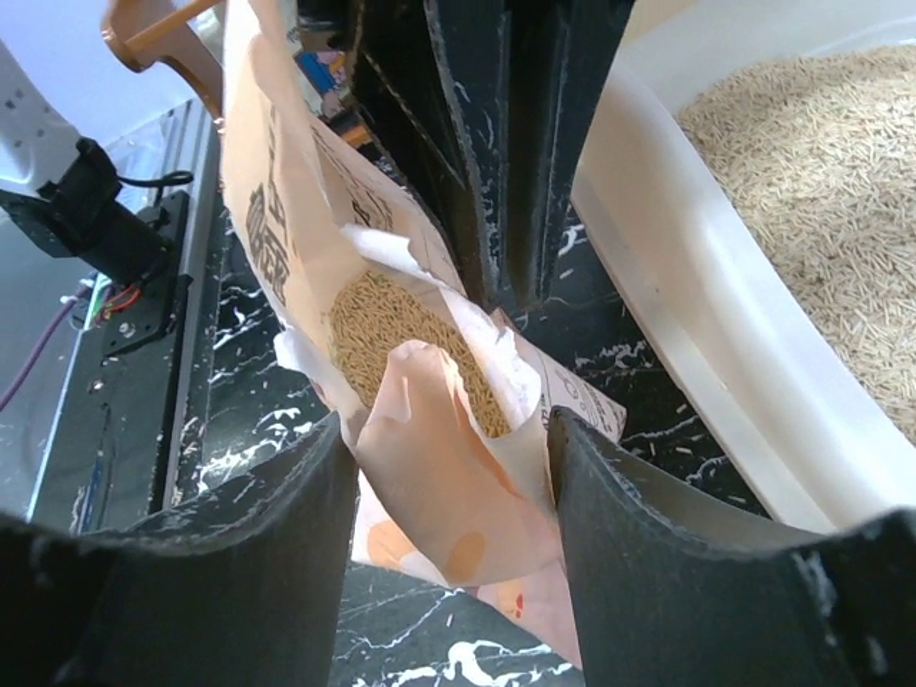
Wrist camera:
Query: I'd like the distance from the camera to the litter box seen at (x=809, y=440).
Result: 17.2cm
Query: left or right of the jaws: the litter box
Result: Right
